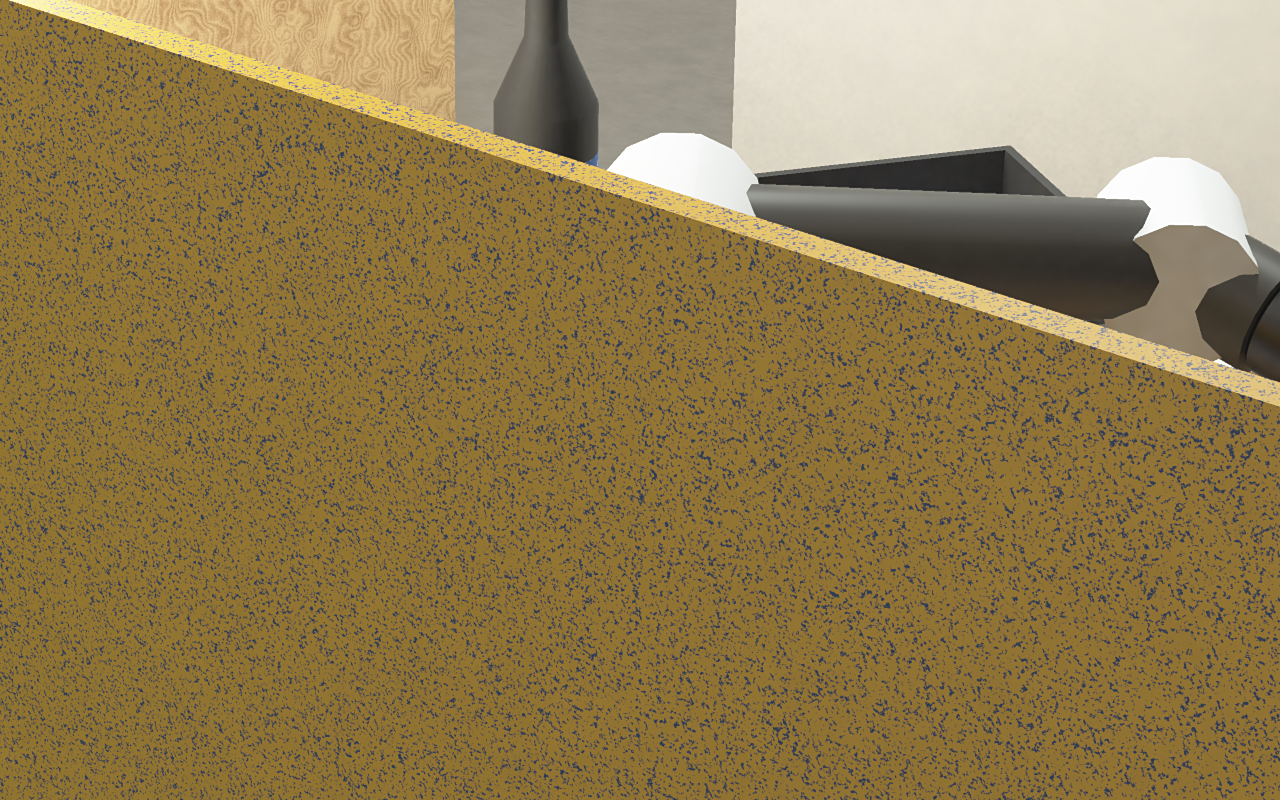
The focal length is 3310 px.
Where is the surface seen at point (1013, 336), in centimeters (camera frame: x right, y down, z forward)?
(16.1, -2.7, 142.3)

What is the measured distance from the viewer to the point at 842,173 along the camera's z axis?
2324 millimetres

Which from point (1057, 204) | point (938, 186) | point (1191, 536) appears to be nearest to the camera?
point (1191, 536)

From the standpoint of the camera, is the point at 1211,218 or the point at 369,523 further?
the point at 1211,218

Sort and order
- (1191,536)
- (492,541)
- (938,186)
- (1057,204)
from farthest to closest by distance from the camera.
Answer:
(938,186) > (1057,204) > (492,541) > (1191,536)

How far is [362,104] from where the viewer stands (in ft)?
5.36

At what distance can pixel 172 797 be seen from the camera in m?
1.92

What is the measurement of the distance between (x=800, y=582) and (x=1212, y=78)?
1103mm

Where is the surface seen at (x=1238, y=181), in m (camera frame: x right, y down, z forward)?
(0.462, -0.169, 2.556)

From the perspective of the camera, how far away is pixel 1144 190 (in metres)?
1.92

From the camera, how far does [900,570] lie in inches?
59.43

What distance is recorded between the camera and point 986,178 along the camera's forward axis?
2.36 metres

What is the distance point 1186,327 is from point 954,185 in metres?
0.48

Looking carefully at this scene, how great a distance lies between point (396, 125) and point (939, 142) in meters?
1.17

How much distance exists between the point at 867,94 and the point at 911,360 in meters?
1.31

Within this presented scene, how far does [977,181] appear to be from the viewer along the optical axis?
2361 mm

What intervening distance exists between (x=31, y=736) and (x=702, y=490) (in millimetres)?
595

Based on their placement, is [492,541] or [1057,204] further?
[1057,204]

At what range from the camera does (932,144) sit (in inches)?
107.31

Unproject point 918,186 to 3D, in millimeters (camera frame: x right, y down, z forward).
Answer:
(198, -151, 2347)

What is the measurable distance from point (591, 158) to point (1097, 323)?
1.283 feet

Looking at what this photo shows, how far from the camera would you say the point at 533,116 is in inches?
92.39
